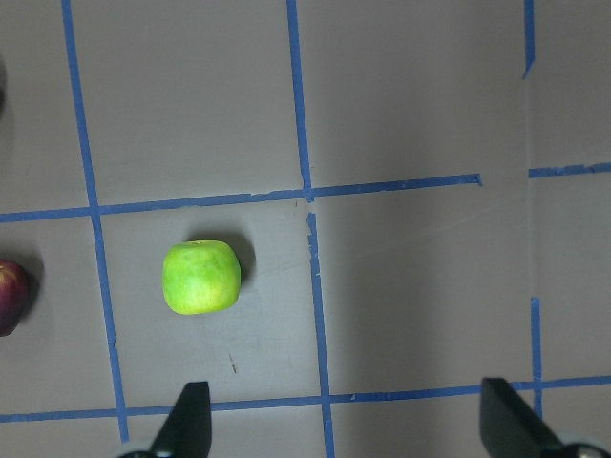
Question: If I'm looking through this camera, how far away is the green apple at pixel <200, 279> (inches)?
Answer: Around 16.6 in

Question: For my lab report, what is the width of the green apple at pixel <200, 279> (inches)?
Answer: Around 2.9 in

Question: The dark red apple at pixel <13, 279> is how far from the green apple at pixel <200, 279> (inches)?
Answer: Around 8.6 in

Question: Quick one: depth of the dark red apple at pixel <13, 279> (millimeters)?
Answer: Around 472 mm

